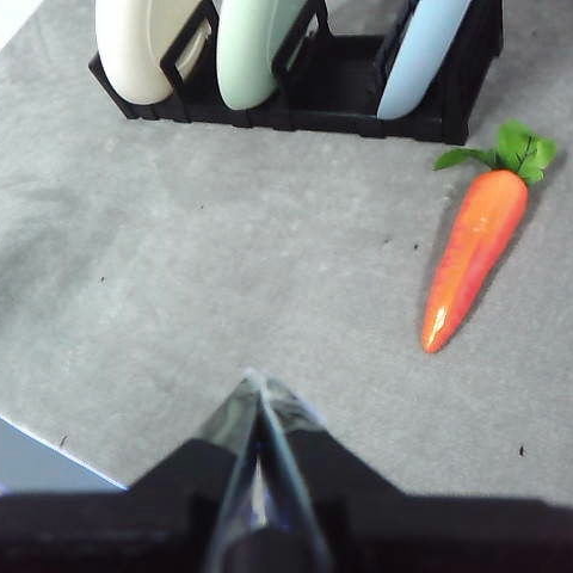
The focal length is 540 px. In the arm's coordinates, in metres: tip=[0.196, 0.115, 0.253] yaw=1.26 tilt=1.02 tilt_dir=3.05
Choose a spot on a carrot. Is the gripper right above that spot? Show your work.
Carrot: at (474, 256)
Where the gripper would land: (389, 551)
Error right in the image ≈ 0.085 m
Error up in the image ≈ 0.174 m
Image right, in the arm's axes = (cos(yaw), sin(yaw)) = (cos(1.26), sin(1.26)) = (0.306, 0.952)
Image up, in the arm's axes = (-sin(yaw), cos(yaw)) = (-0.952, 0.306)
Move = error right × image right + error up × image up = 0.085 × (0.306, 0.952) + 0.174 × (-0.952, 0.306) = (-0.140, 0.134) m
Goal = tip + move = (0.196, 0.115) + (-0.140, 0.134) = (0.056, 0.249) m
Distance to move = √((-0.140)² + 0.134²) = 0.194 m
Lined up (within 0.02 m)? 0.194 ≥ 0.02, so no
